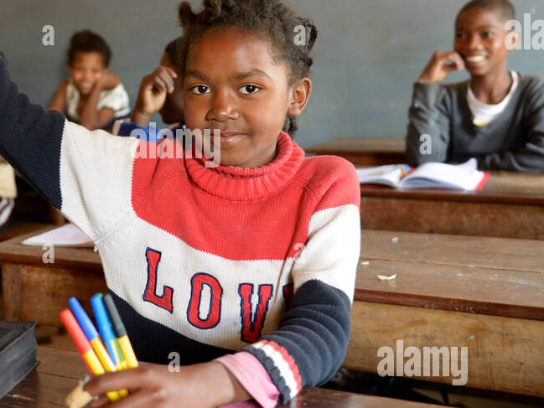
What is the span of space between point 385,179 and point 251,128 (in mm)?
1197

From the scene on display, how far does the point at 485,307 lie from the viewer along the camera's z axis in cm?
135

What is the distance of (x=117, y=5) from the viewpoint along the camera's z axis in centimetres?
431

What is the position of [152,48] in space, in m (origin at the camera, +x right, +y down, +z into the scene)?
(-0.68, -0.89, 4.29)

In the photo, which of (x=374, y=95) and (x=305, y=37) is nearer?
(x=305, y=37)

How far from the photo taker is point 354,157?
133 inches

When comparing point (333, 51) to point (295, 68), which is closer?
point (295, 68)

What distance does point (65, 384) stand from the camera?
3.22 ft

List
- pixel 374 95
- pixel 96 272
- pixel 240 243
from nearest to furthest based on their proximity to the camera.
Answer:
pixel 240 243 → pixel 96 272 → pixel 374 95

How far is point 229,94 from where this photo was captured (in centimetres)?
119

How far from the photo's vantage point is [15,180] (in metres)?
4.05

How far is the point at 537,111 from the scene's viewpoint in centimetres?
281

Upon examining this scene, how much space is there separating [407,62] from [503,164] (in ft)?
4.00

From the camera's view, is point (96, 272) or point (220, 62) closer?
point (220, 62)

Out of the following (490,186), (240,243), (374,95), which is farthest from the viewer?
(374,95)

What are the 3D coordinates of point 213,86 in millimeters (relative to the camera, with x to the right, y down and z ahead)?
(-92, -184, 1197)

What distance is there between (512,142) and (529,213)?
2.31ft

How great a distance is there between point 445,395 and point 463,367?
695 mm

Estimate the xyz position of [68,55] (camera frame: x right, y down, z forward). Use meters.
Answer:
(-1.15, -0.84, 4.24)

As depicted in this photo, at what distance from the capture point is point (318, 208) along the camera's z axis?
116 cm

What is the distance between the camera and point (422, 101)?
286 cm

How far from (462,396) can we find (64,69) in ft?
10.5

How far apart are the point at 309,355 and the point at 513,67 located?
3068 millimetres
